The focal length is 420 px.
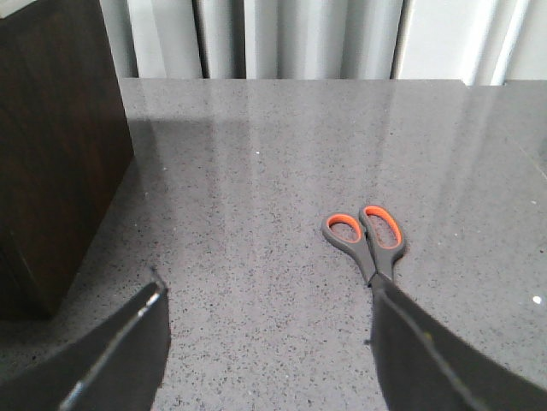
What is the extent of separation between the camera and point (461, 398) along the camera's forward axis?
0.07 meters

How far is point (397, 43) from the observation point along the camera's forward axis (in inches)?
27.87

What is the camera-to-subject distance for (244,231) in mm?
422

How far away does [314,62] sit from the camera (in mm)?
720

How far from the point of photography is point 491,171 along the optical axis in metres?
0.51

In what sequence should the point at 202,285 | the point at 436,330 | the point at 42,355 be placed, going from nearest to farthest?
the point at 436,330 < the point at 42,355 < the point at 202,285

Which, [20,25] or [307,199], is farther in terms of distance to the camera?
[307,199]

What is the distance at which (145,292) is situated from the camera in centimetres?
10.4

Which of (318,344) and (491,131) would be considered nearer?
(318,344)

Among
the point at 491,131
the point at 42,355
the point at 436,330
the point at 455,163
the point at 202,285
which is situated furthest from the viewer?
the point at 491,131

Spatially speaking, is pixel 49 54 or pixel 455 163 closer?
pixel 49 54

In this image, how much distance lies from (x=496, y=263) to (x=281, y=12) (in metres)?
0.50

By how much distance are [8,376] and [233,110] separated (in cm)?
44.5

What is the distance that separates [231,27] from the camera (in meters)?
0.69

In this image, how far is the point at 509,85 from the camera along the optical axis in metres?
0.71

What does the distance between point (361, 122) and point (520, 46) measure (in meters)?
0.32

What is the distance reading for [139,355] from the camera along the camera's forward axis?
0.299ft

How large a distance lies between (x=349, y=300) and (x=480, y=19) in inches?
21.06

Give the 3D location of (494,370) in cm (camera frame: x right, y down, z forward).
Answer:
(3.9, 3.1, 7.5)

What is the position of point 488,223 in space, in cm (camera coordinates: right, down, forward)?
(21.9, 2.7, 43.5)

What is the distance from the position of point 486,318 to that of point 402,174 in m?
0.21

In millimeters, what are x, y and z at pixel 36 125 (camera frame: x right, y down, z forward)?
(-175, -52, 308)

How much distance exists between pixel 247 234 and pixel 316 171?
0.14m
